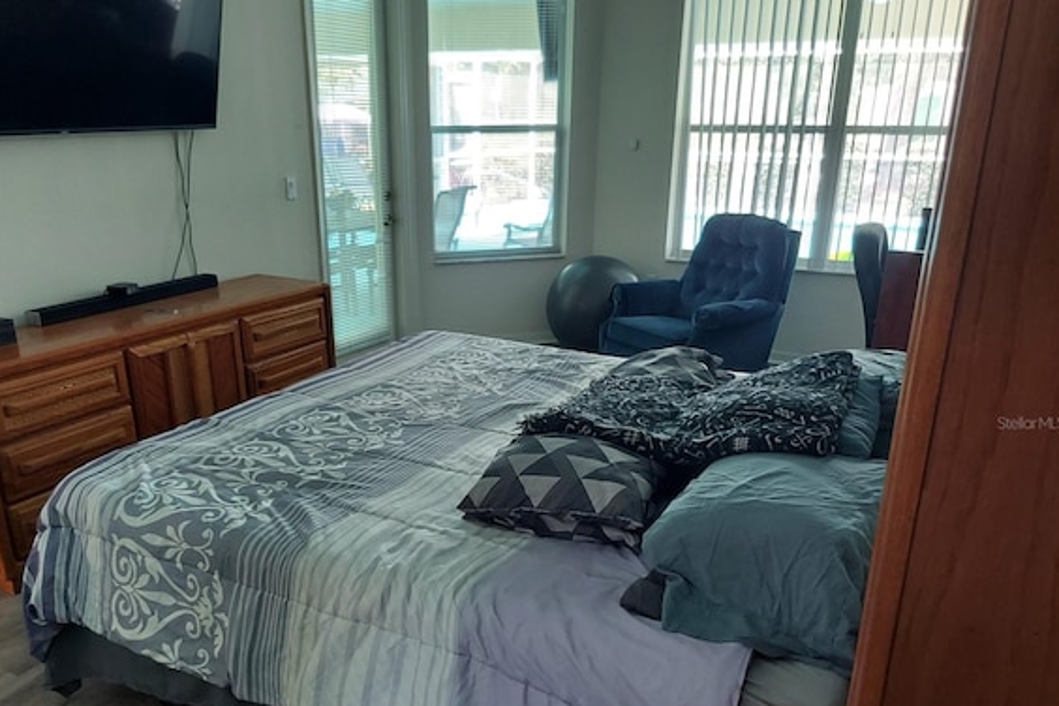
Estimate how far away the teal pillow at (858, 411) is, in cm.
167.0
